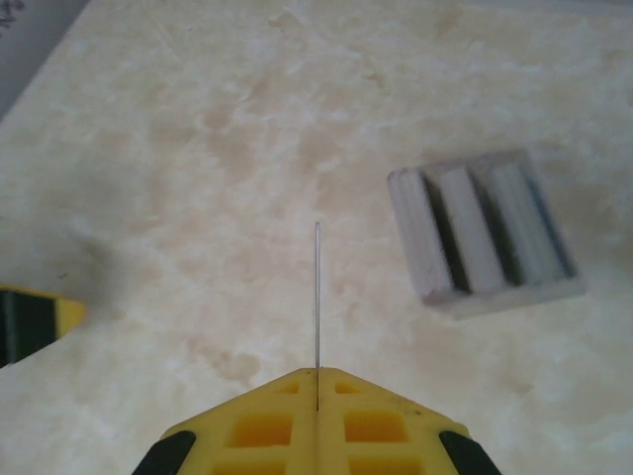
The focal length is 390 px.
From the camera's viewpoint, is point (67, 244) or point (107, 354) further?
point (67, 244)

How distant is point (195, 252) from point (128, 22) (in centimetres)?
40.3

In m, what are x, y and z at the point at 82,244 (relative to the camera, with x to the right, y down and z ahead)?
(-0.262, 0.004, 0.431)

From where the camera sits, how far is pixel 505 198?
0.886 feet

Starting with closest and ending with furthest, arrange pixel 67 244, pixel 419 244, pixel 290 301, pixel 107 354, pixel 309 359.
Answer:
pixel 419 244
pixel 309 359
pixel 290 301
pixel 107 354
pixel 67 244

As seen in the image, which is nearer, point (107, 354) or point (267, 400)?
point (267, 400)

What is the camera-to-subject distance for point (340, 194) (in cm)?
36.5

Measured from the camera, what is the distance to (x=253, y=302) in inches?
13.81

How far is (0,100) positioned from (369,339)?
648 mm

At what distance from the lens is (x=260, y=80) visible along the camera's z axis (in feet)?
1.458

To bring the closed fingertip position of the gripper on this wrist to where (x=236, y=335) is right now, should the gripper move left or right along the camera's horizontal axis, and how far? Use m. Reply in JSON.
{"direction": "left", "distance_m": 0.071}

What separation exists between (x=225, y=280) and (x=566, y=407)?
28.7 centimetres

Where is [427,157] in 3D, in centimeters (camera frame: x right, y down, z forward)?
(10.1, -7.6, 35.3)

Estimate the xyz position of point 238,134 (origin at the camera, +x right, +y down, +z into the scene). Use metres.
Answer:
(-0.085, -0.118, 0.425)

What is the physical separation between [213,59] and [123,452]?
0.436m

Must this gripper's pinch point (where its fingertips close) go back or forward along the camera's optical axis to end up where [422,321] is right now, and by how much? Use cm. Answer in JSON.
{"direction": "forward", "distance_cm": 21.2}

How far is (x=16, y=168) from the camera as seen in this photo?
1.674 feet

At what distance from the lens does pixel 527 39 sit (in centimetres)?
36.9

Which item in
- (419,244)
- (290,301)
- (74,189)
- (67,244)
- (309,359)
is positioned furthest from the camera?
(74,189)

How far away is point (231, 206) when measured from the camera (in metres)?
0.394

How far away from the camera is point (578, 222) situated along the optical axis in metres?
0.299

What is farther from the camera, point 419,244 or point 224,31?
point 224,31

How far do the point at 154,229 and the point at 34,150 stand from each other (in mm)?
254

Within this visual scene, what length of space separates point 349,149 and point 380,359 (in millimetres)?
197

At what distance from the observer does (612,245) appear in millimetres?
287

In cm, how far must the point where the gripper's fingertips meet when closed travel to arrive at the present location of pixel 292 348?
24.0

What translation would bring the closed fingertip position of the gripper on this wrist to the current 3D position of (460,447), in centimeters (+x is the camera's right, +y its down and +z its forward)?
(2.1, -0.4, -3.5)
